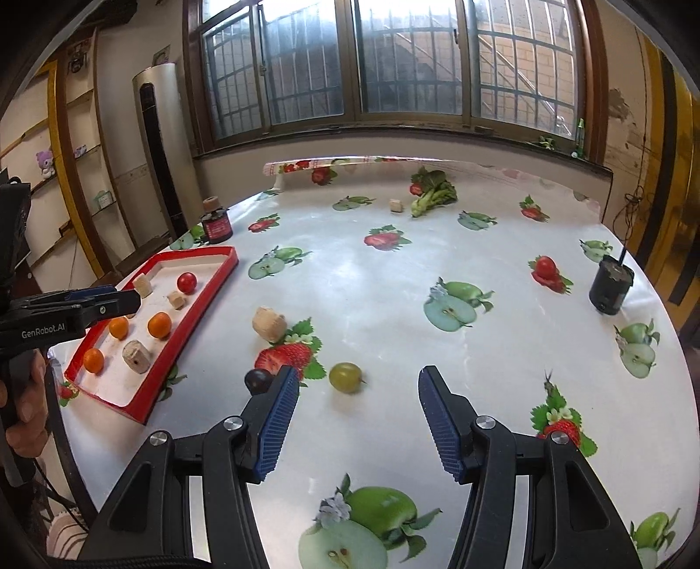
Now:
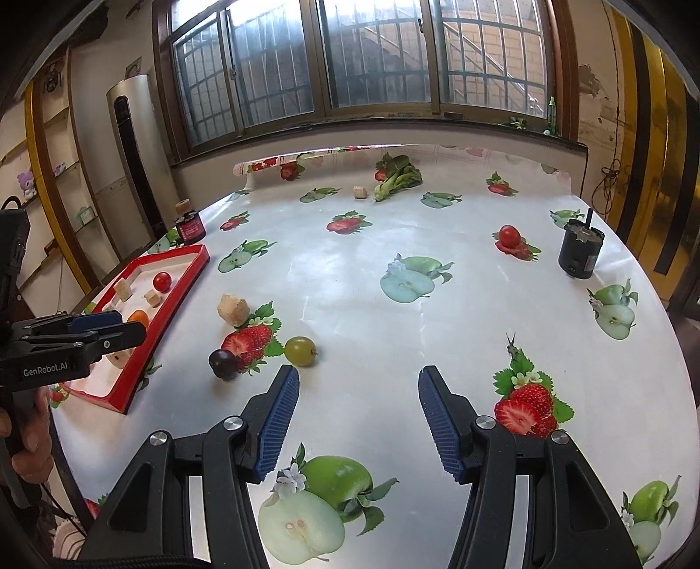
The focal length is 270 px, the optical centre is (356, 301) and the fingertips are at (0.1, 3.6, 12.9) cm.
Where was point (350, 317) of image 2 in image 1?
[393, 342]
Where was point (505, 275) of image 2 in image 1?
[542, 307]
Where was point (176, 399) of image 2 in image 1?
[201, 413]
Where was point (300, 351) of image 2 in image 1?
[347, 378]
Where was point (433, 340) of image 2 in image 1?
[476, 372]
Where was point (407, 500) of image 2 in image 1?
[448, 528]
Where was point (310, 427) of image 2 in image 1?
[356, 457]
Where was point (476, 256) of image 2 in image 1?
[513, 285]
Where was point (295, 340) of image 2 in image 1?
[341, 366]
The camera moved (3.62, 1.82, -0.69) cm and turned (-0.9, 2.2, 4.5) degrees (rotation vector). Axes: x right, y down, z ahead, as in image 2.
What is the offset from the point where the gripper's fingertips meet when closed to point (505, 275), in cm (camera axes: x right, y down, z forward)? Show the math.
Match in image 1: (542, 307)
Lens distortion: too large to triangulate
Depth by eye ≈ 29.3 cm
Right of the camera ≈ 18.1 cm
Down from the camera ≈ -3.2 cm
From the fingertips = (right, down, depth) - fingertips = (18.1, -3.2, 29.3) - (0.1, 3.6, 12.9) = (18.0, -6.8, 16.4) cm
Between the fingers? no
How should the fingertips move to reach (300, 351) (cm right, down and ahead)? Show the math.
Match in image 1: (347, 378)
Lens distortion: small
With the camera's turn undone = (347, 378) rotated by (0.9, -2.2, -4.5) degrees = (343, 374)
Parallax in x = 343 - 300 = 43 px
Pixels from centre = 343 - 356 = -13 px
Depth = (focal length × move right - pixels from centre × move ahead) / parallax = (270 × 3.62 - (-13) × (-0.69)) / 43 = (977.4 - 8.97) / 43 = 968.43 / 43 = 22.5 cm
Right of the camera ≈ -4.9 cm
Down from the camera ≈ 4.2 cm
From the fingertips = (right, down, depth) - fingertips = (-4.9, 4.2, 22.5) - (0.1, 3.6, 12.9) = (-5.0, 0.6, 9.6) cm
Between the fingers? no
